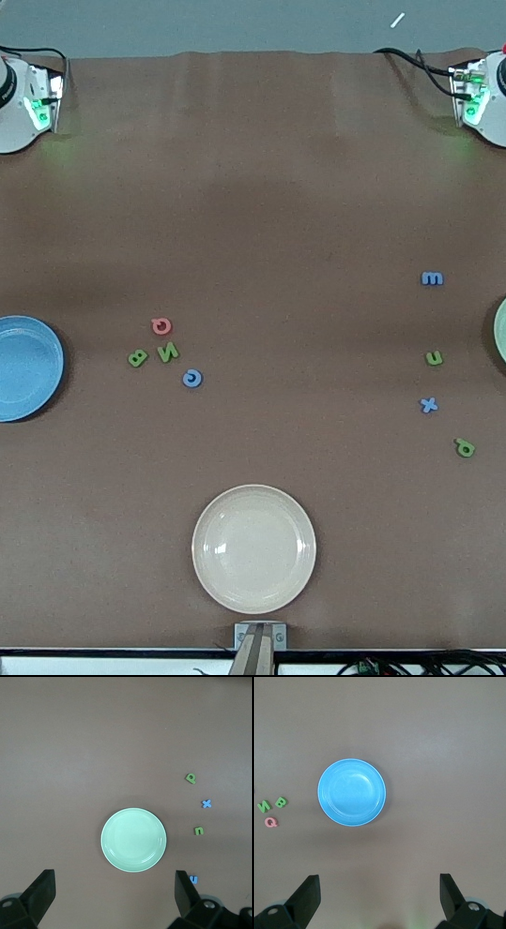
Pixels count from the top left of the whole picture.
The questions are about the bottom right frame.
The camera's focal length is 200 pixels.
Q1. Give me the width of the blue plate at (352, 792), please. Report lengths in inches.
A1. 7.8 inches

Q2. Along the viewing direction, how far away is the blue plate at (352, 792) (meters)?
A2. 0.611 meters

